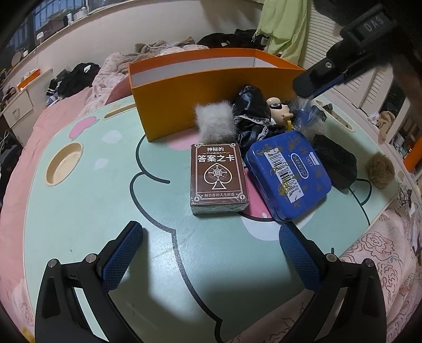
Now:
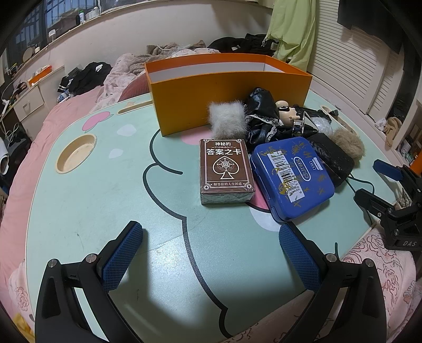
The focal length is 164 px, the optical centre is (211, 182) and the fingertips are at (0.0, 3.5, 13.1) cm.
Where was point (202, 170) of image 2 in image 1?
[192, 179]
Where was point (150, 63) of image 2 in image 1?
[135, 63]
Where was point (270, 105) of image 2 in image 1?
[261, 104]
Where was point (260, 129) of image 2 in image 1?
[251, 131]
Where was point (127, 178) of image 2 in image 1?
[113, 190]
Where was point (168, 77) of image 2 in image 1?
[154, 77]
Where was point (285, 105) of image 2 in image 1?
[277, 102]
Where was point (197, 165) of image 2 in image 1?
[187, 173]
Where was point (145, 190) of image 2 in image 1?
[133, 203]
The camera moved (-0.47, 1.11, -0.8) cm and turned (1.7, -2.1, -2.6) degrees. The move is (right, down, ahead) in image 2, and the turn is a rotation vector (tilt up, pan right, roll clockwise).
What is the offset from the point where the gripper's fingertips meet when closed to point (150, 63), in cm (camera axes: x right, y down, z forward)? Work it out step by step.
Same point in image 1: (135, 63)
Lens distortion: too large to triangulate
Depth by eye ≈ 19.2 cm
Right of the camera ≈ -9.3 cm
Down from the camera ≈ -18.5 cm
Offset = (right, down, depth) - fingertips = (-9.3, -18.5, 19.2) - (0.0, 3.5, 13.1) = (-9.3, -22.0, 6.1) cm
Is that point where the fingertips would close? no
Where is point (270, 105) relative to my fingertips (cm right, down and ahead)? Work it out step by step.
Same point in image 1: (261, 104)
Lens distortion: too large to triangulate
Depth by eye ≈ 14.9 cm
Right of the camera ≈ 6.2 cm
Down from the camera ≈ -8.0 cm
Offset = (right, down, depth) - fingertips = (6.2, -8.0, 14.9) - (0.0, 3.5, 13.1) = (6.2, -11.5, 1.8) cm
Is that point where the fingertips would close? no
